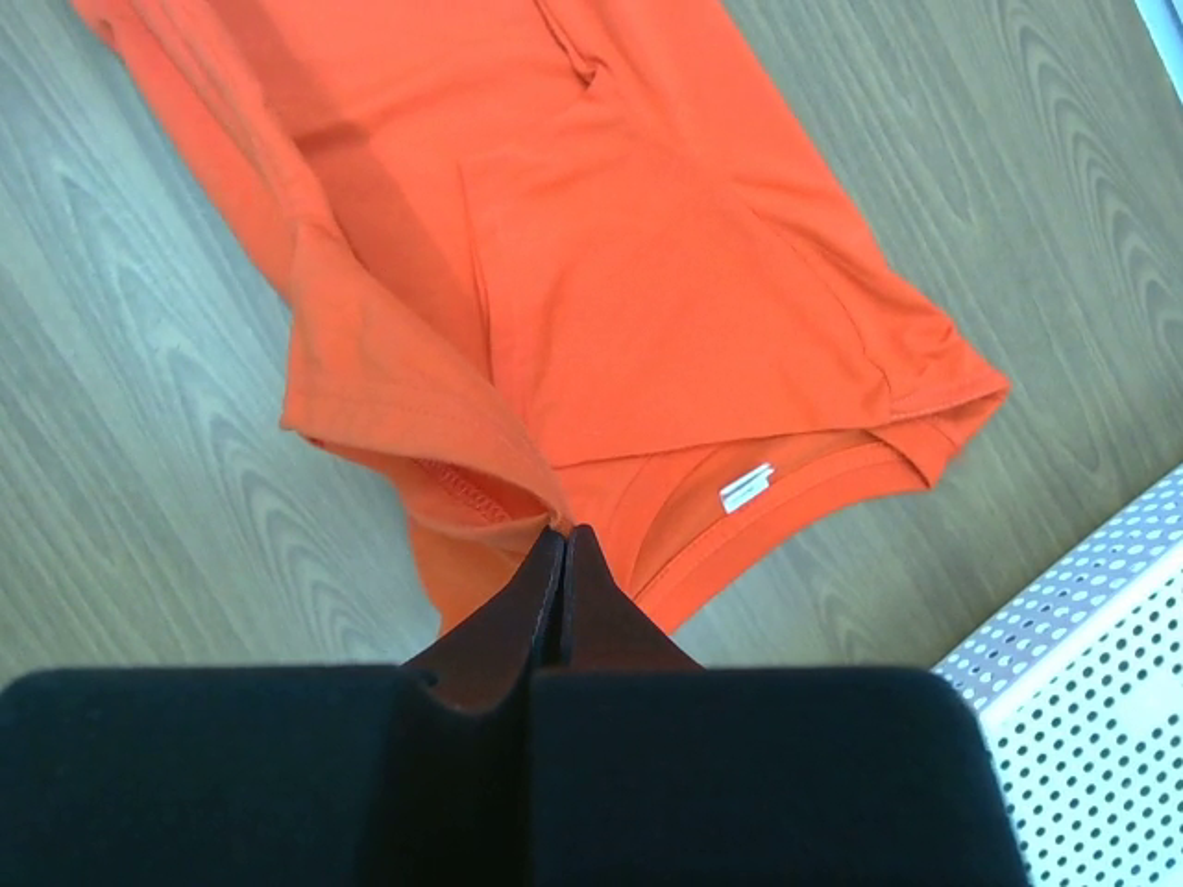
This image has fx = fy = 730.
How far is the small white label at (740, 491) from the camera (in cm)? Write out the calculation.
Real size ≈ 3.1 cm
Edges: (722, 504), (774, 469)
Size in pixels = √((774 - 722)² + (504 - 469)²) = 63 px
Depth = focal length · real size / size in pixels = 730 · 3.1 / 63 = 35.9 cm
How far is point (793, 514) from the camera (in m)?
0.366
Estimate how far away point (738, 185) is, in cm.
35.6
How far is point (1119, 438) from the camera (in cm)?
39.1
